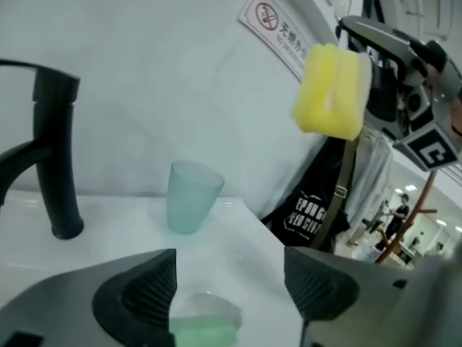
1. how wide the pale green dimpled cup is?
67 millimetres
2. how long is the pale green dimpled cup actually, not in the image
116 millimetres
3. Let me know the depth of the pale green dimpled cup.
172 millimetres
